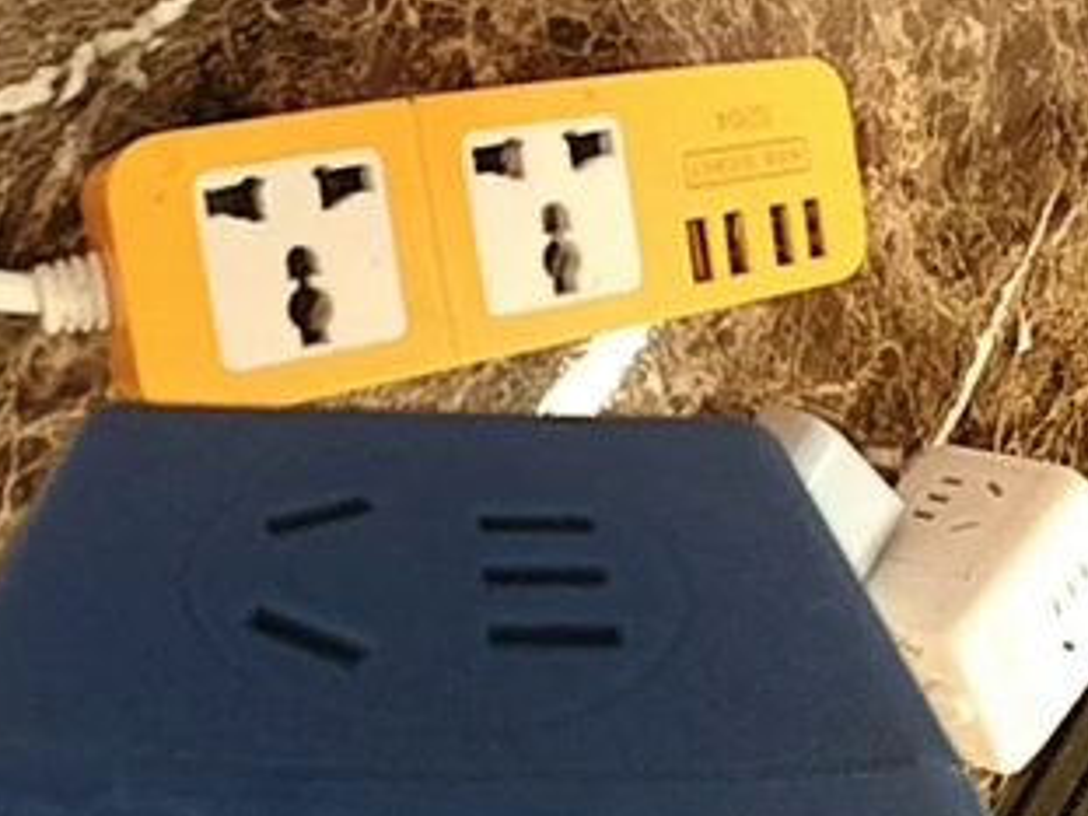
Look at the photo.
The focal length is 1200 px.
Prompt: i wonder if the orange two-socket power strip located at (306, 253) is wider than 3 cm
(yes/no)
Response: yes

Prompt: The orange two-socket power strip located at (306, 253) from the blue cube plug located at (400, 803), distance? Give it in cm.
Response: 15.5

